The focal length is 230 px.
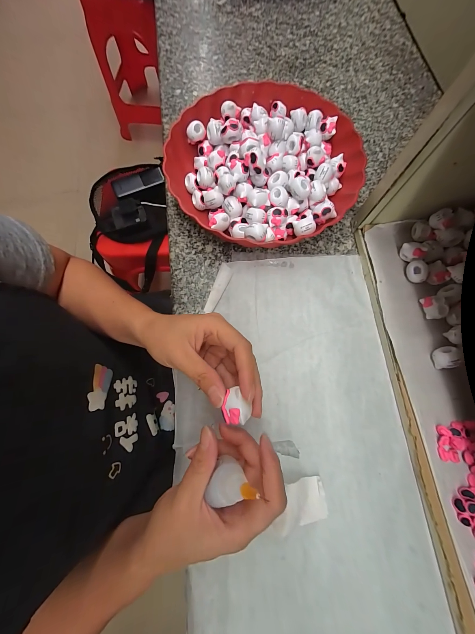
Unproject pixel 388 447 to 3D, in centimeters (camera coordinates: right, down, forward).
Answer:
(15.9, 13.6, 24.4)

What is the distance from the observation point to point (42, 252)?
0.248 metres

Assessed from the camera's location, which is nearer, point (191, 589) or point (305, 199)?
point (191, 589)

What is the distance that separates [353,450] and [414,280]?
202mm

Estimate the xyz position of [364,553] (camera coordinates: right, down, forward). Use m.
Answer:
(0.122, 0.226, 0.223)

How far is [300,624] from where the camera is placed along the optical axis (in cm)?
20.7

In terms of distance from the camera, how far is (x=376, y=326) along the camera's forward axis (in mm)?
277

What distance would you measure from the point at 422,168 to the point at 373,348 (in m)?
0.181

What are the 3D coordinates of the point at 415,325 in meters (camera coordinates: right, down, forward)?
(0.200, 0.010, 0.261)

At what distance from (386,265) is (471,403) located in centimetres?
16.8

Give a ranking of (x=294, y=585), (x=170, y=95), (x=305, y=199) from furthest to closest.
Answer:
(x=170, y=95)
(x=305, y=199)
(x=294, y=585)

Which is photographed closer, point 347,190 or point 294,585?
point 294,585

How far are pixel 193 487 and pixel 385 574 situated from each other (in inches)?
8.68

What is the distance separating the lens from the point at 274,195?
277 mm

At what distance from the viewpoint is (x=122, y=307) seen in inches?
9.31

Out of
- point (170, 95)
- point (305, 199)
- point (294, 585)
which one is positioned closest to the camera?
point (294, 585)

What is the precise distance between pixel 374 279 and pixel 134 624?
5.563ft

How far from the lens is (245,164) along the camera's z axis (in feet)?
0.897

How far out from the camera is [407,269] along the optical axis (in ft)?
0.895

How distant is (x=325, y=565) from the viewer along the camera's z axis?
0.721ft

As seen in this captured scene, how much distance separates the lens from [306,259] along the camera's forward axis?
0.291 meters

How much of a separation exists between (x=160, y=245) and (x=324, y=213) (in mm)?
436
